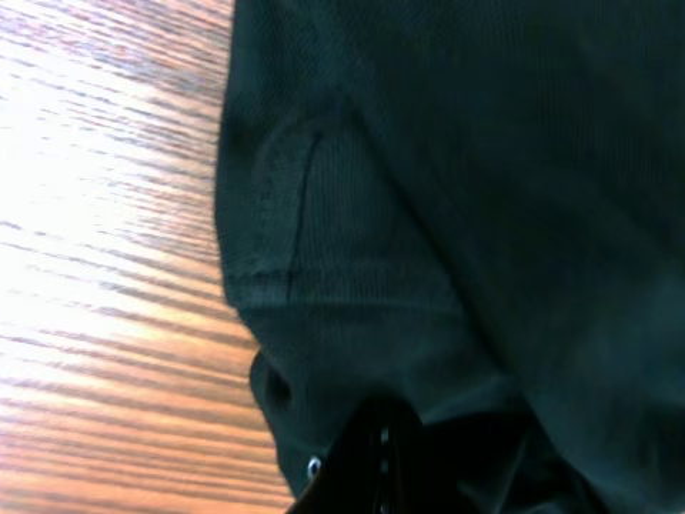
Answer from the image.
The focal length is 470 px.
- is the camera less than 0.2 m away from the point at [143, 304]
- Yes
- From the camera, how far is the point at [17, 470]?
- Approximately 0.148 m
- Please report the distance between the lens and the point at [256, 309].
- Approximately 0.108 m
